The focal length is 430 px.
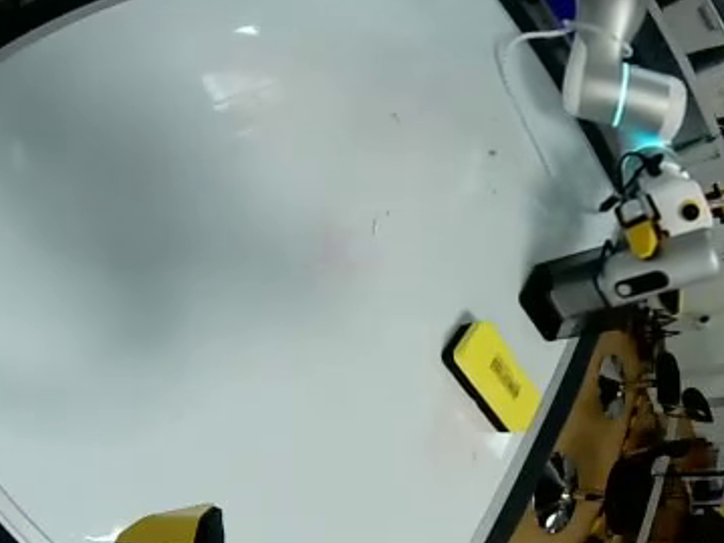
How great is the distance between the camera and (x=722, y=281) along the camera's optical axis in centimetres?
200.8

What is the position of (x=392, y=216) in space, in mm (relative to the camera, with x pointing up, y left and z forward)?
(47, -25, 369)

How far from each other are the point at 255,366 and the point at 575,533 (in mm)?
2023

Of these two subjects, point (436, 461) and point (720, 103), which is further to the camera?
point (720, 103)

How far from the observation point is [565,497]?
145.9 cm

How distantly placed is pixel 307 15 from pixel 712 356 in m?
3.335

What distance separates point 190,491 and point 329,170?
257 millimetres

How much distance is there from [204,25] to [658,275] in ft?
1.519

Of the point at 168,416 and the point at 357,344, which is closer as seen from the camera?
the point at 168,416

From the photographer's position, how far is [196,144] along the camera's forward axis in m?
0.288

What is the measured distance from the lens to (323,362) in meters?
0.298

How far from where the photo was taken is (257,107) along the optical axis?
323mm

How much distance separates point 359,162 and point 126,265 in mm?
211

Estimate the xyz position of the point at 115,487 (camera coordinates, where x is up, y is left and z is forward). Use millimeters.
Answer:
(-115, 154, 198)

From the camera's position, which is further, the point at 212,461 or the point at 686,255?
the point at 686,255

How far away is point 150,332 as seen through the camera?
239 mm

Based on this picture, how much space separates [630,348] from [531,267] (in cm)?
235.8

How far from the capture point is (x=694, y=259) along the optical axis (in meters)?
0.288

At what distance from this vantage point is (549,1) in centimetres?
149.1

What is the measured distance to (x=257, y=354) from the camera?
27.3 centimetres

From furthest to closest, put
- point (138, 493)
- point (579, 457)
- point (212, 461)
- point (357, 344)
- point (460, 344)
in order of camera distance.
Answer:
point (579, 457)
point (460, 344)
point (357, 344)
point (212, 461)
point (138, 493)

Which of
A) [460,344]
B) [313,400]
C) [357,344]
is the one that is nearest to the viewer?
[313,400]

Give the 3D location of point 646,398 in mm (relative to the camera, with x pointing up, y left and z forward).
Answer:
(-804, -1834, 2229)
